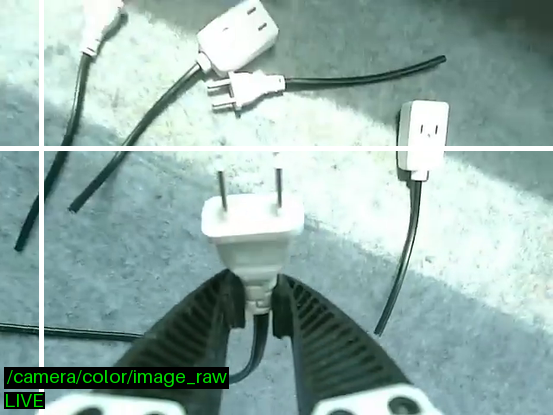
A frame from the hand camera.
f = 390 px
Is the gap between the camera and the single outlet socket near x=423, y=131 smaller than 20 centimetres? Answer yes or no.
no

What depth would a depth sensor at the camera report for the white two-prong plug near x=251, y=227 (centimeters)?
10.1 centimetres

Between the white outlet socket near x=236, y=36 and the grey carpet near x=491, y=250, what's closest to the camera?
the white outlet socket

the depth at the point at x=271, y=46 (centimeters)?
28.1 centimetres

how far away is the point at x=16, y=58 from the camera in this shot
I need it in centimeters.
24.5 centimetres

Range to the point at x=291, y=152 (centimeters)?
28.7 centimetres

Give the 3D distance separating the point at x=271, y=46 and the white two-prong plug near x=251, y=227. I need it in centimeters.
21.6 centimetres

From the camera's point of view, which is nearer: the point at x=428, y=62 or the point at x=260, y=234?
the point at x=260, y=234

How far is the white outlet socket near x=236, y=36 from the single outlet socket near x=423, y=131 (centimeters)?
14.8 centimetres

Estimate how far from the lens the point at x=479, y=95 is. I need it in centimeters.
32.2 centimetres

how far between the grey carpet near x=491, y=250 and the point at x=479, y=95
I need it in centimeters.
12.9 centimetres

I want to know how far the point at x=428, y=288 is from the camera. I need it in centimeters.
31.6 centimetres

